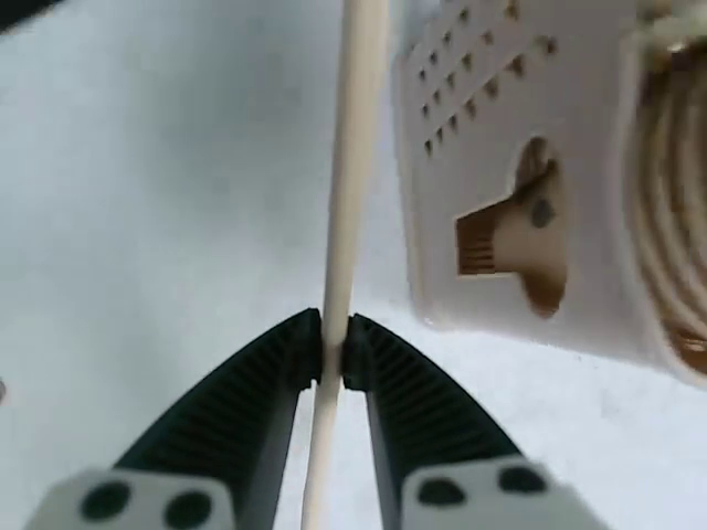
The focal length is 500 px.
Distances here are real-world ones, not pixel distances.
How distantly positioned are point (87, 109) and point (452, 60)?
169 millimetres

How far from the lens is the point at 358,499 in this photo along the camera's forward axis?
0.243 meters

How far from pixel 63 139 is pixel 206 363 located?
123 millimetres

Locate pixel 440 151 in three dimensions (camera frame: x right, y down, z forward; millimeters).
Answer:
(32, -48, 209)

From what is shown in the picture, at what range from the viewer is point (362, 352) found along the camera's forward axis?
4.81 inches

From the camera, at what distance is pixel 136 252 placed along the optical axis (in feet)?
0.762

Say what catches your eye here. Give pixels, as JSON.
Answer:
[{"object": "single chopstick", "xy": [356, 133]}]

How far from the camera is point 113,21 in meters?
0.239

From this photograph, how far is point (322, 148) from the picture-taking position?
0.827 ft

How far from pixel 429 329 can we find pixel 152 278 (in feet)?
0.446

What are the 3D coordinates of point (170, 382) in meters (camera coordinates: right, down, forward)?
(-0.089, 0.054, 0.231)

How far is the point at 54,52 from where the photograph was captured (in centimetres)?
23.3

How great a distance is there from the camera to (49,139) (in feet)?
0.752

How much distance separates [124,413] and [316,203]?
0.431 feet

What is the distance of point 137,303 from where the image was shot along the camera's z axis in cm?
23.1
